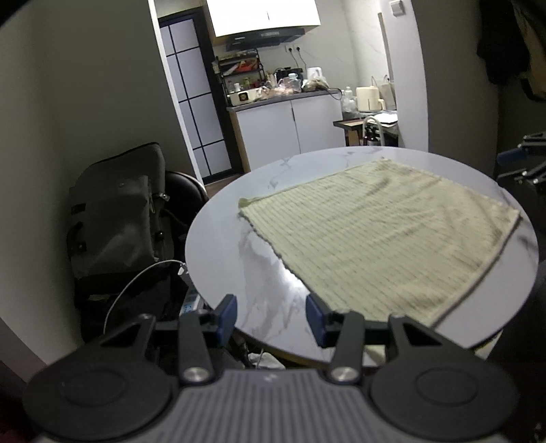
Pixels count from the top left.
Q: Which sits closer to the camera, the white kitchen counter or point x=117, y=312, in this frame?
A: Point x=117, y=312
Q: Estimate the real-world distance between point x=358, y=38 and point x=458, y=134.
A: 1.843 m
Q: Give me the range from the camera to the pale green ribbed towel at x=379, y=234.
A: 0.286 m
Q: Measure point x=297, y=234 to point x=301, y=319, straight line.
A: 0.135 m
Q: From where the camera is, is point x=172, y=104 the more distant one compared to the round white marble table at x=259, y=272? (Y/N)
A: Y
Q: Locate a dark backpack with one point.
A: x=115, y=218
